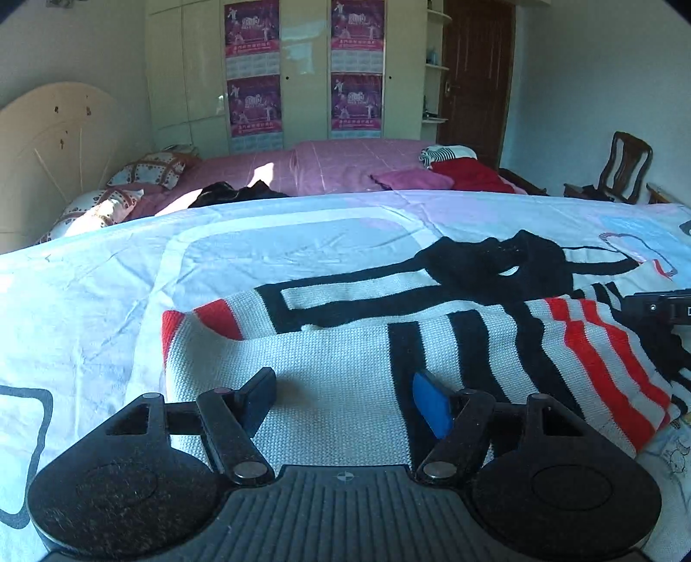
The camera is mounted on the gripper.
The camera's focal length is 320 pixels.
* **range to point (x=131, y=280):** 0.238 m
* **range to point (x=438, y=359):** 0.163 m
* **range to point (x=175, y=137):** 1.948 m
* **range to point (x=379, y=32):** 1.737 m
